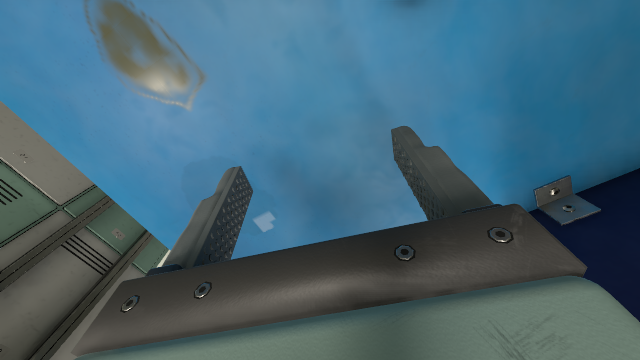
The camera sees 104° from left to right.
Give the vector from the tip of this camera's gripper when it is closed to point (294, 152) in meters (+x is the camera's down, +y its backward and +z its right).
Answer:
(-0.013, -0.071, -0.021)

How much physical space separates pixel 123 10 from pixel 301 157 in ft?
0.526

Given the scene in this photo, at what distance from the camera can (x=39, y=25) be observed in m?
0.177

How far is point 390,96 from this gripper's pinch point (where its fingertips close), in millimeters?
94

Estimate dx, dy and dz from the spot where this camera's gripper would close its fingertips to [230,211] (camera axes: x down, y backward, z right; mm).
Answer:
(27, 25, -43)

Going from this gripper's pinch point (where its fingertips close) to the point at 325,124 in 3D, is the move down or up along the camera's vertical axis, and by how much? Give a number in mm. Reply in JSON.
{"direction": "up", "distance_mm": 36}

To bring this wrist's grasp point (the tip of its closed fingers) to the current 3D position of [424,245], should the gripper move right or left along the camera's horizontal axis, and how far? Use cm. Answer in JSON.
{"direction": "right", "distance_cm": 2.6}

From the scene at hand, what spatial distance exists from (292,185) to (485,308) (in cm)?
20.3

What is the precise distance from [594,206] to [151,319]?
12.86 inches

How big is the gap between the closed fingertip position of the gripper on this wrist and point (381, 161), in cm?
9.5

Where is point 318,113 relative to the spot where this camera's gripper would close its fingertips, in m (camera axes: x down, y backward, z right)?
(-0.044, -0.055, 0.000)

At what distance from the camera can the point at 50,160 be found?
0.629m

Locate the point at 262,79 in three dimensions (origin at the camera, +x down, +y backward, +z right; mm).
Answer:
(-77, -195, -44)

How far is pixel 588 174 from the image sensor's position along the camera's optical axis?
0.237 m

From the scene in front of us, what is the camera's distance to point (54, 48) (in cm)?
18.4

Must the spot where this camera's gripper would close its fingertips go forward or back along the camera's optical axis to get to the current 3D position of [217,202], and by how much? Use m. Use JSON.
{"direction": "back", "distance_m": 0.029}

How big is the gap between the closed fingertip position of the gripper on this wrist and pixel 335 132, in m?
0.071

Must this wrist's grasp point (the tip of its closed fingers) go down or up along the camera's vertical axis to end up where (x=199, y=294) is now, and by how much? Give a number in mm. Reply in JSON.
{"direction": "down", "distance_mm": 39}

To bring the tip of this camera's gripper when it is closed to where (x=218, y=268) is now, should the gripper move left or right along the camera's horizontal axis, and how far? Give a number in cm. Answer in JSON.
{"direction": "left", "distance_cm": 2.6}

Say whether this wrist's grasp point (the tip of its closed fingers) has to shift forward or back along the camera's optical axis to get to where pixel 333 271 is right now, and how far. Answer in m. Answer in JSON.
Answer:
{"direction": "back", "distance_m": 0.094}
